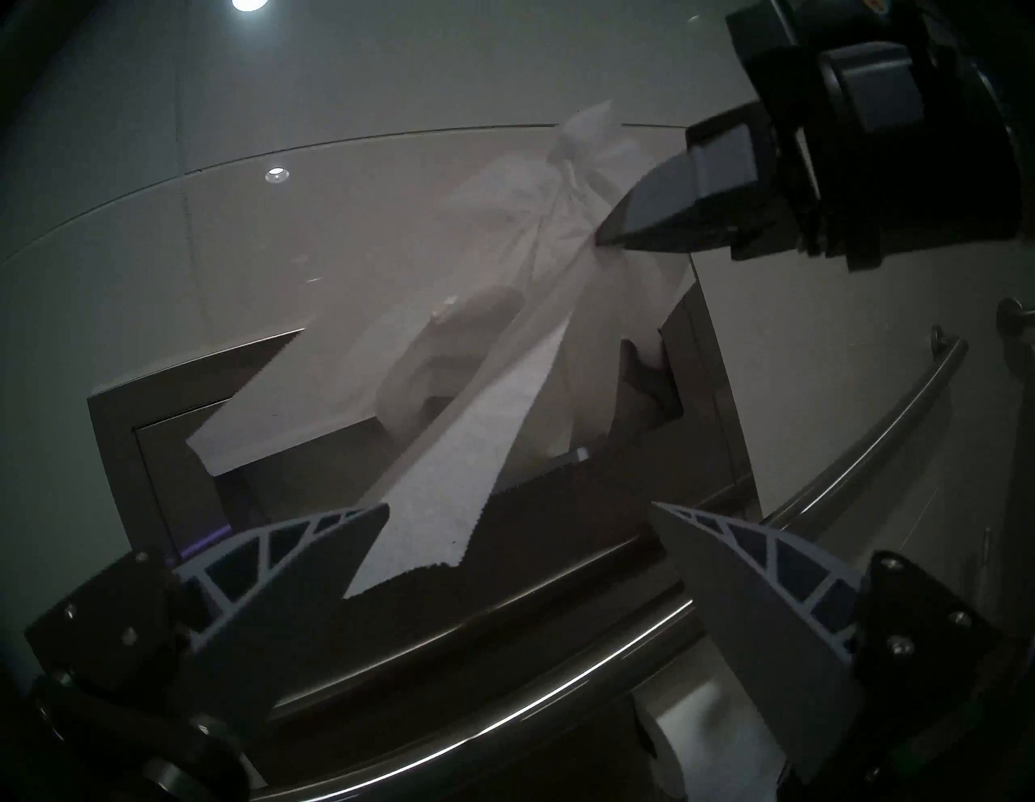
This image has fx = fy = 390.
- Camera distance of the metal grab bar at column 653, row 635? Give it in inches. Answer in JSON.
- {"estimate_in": 8.6}
